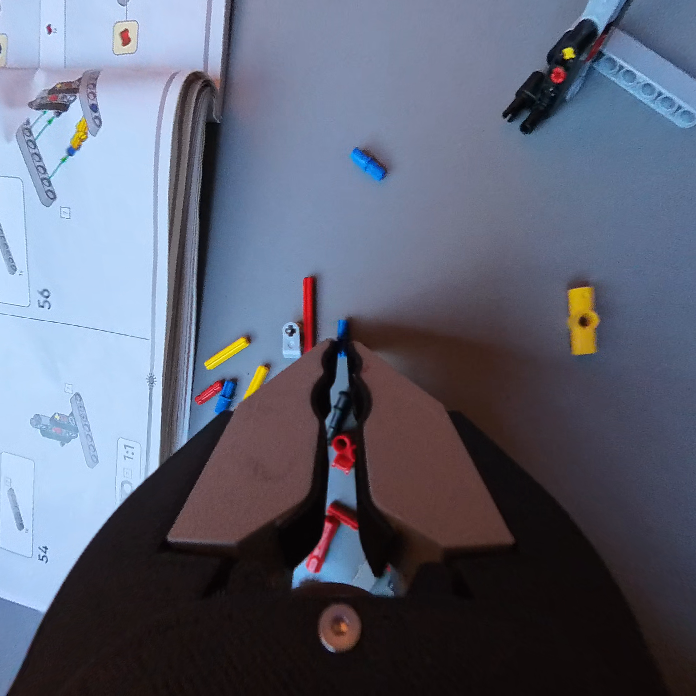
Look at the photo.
Between the short red pin seen at column 209, row 392 and the small grey connector seen at column 291, row 338, what's the distance?
A) 4.7 cm
B) 3.2 cm
A)
Depth comparison between the surface at column 120, row 33 and the small grey connector seen at column 291, row 338: which is farther?
A) the surface at column 120, row 33
B) the small grey connector seen at column 291, row 338
A)
How far is the yellow connector seen at column 582, row 320 away from the red axle seen at column 308, row 311?
A) 10.7 cm
B) 7.2 cm
C) 15.9 cm
D) 4.9 cm
A)
How far off is the red axle seen at column 308, row 311 from whoever took this picture?
A) 128.5 cm
B) 63.6 cm
C) 31.4 cm
D) 15.6 cm
D)
Please determine whether the yellow connector seen at column 582, row 320 is closer to the camera than the short red pin seen at column 209, row 392.
A) Yes
B) No
A)
The surface at column 498, row 573 or the surface at column 242, row 97, farther from camera?
A) the surface at column 498, row 573
B) the surface at column 242, row 97
B)
